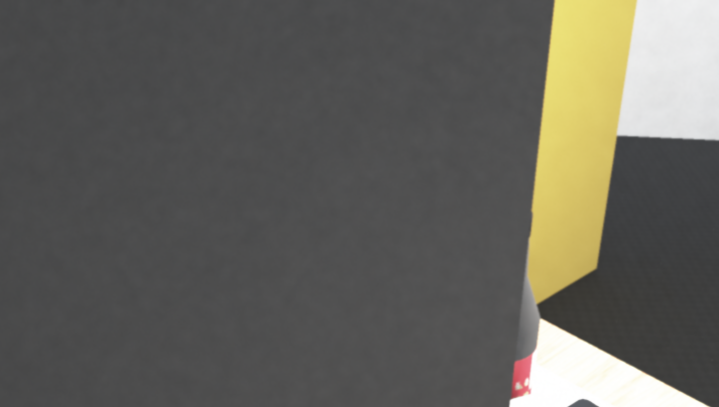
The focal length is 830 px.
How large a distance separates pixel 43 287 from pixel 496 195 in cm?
16.8

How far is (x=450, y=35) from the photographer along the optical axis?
0.273 m

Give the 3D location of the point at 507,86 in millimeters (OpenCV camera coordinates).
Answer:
(53, -42, 299)

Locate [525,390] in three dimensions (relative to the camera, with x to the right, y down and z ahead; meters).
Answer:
(0.134, 0.151, 0.670)

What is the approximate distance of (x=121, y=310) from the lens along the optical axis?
239 mm

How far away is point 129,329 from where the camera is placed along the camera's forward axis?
0.243m

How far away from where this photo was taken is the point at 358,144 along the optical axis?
0.878 feet

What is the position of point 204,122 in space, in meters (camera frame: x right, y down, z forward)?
(-0.043, -0.023, 0.232)

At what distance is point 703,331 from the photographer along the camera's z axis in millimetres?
2338

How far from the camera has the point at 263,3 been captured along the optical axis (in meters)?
0.229

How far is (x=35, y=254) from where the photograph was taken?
0.218 metres

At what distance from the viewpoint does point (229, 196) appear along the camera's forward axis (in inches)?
9.69

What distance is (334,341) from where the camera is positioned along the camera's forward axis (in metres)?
0.295
